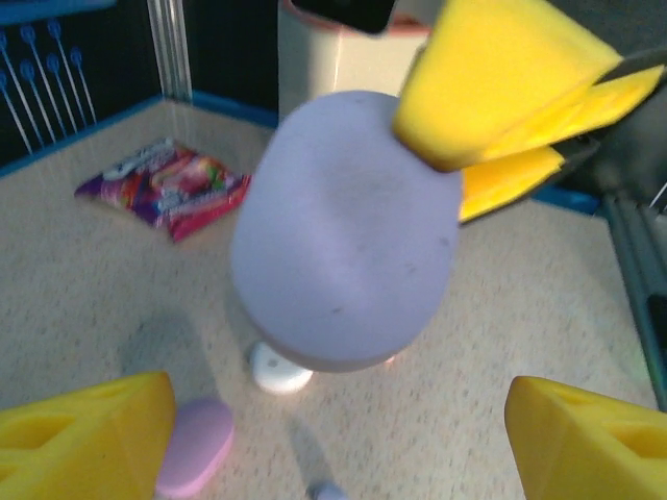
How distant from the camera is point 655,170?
549 mm

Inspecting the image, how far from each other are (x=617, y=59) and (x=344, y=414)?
0.28 metres

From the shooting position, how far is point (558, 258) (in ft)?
1.53

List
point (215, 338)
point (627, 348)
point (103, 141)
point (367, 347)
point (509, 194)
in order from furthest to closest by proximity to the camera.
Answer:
point (103, 141)
point (627, 348)
point (215, 338)
point (509, 194)
point (367, 347)

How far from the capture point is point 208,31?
2.179 ft

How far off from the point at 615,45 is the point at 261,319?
3.05 inches

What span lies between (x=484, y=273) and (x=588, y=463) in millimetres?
390

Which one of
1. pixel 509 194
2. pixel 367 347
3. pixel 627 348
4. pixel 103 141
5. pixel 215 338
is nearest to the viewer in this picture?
pixel 367 347

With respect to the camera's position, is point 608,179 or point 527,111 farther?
point 608,179

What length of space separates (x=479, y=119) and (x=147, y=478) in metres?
0.10

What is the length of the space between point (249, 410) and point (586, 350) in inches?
11.89

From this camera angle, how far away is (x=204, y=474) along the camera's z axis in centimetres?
23.9

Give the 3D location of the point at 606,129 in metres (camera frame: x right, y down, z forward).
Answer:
(0.084, -0.037, 0.124)

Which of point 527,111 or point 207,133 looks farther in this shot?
point 207,133

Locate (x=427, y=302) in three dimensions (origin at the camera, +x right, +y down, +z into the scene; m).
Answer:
(0.016, 0.009, 0.070)

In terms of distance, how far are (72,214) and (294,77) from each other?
0.916ft

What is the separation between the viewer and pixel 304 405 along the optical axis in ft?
0.98

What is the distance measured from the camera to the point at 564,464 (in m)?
0.07

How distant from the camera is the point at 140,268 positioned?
0.39 m

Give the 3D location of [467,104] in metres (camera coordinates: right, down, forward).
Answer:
(0.025, -0.027, 0.075)

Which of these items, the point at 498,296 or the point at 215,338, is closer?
the point at 215,338

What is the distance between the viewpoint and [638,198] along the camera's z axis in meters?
0.58

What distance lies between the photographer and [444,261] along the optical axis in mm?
73
